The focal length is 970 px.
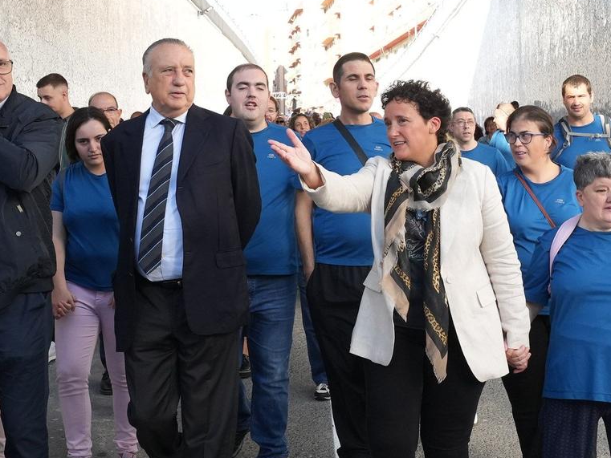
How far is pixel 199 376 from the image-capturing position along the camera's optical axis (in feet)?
12.6

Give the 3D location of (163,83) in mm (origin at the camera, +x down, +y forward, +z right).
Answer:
(-571, 3789, -556)

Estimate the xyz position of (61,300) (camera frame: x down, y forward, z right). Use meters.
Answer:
(0.33, 4.57, -1.13)

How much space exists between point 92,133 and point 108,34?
15.6 m

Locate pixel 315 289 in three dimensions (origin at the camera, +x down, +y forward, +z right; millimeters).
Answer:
(270, 4474, 48)

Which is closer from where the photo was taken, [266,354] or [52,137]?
[52,137]

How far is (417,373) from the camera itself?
3.45 m

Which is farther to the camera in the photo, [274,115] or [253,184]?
[274,115]

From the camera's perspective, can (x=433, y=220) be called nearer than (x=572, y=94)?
Yes

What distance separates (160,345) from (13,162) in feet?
3.00

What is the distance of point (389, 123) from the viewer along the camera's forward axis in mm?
3436

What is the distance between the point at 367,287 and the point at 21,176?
1.30 metres

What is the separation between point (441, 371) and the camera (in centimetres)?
329

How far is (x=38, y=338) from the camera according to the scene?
12.4ft

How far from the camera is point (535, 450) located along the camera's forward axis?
453 centimetres

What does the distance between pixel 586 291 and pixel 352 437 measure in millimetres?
1478

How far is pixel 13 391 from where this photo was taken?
3732 millimetres

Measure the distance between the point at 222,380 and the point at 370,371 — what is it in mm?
711

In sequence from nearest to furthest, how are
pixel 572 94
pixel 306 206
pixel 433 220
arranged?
pixel 433 220 → pixel 306 206 → pixel 572 94

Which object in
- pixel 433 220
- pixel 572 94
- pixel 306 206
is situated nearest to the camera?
pixel 433 220

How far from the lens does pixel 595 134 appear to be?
630 centimetres

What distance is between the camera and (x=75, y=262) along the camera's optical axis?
4748 mm

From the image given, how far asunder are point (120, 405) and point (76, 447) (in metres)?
0.31
